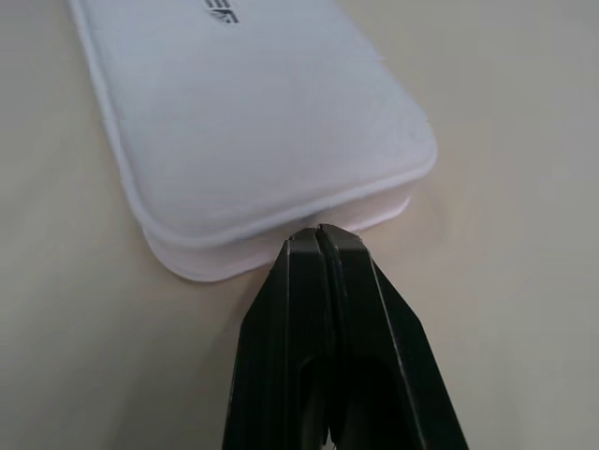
I want to know how far the spot at pixel (x=414, y=183) is from the camera. Round it. Spell it out. Ten centimetres.
Checking: how far is the spot at pixel (x=245, y=223) from my camera right now? Round it. Spell it out. Eight centimetres.
From the camera's point of view, is the spot at pixel (x=295, y=181) more than 5.7 centimetres away? Answer yes or no. Yes.
ok so the spot at pixel (x=248, y=326) and the spot at pixel (x=150, y=277), which one is further away from the camera in this shot The spot at pixel (x=150, y=277).
Tell me how far into the scene the spot at pixel (x=248, y=245) sits, measured from the camera. Round it. Spell it out. Nine centimetres.
how far is the spot at pixel (x=248, y=326) from the spot at pixel (x=201, y=232) in real life
Round it. Spell it out. Three centimetres.
